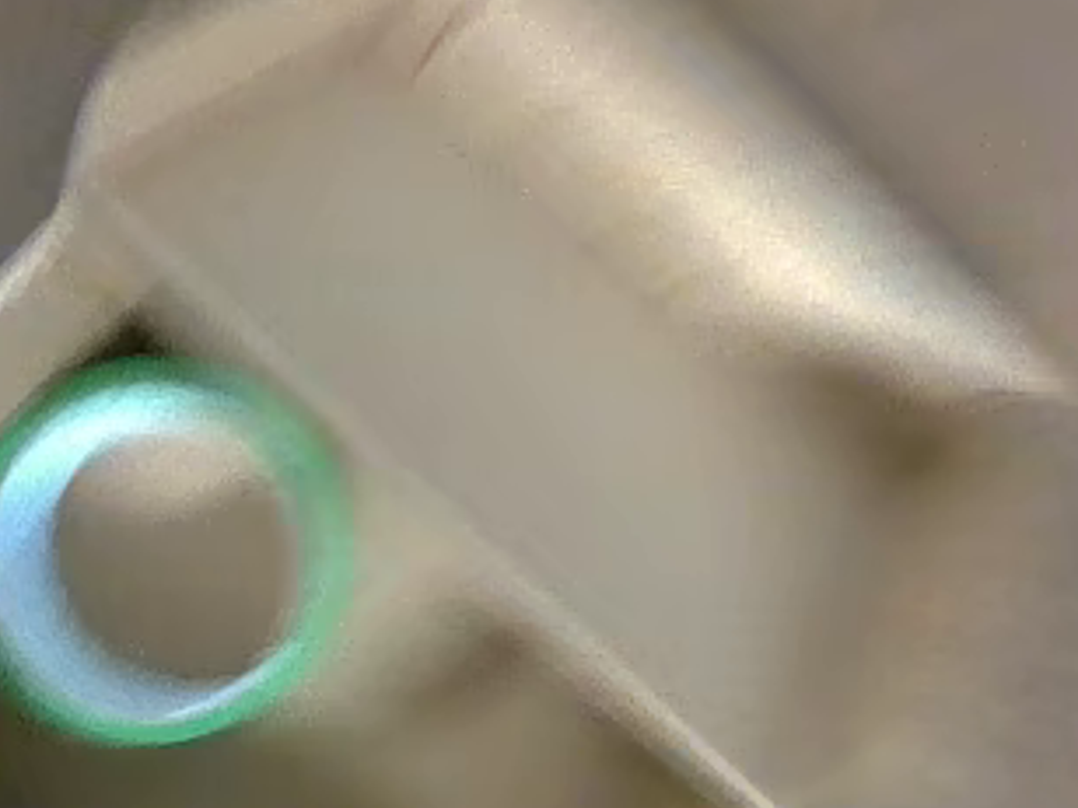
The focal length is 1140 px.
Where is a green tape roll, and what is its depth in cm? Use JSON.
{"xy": [103, 697], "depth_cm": 29.6}
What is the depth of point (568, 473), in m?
0.271
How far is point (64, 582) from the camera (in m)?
0.327
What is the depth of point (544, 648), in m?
0.337
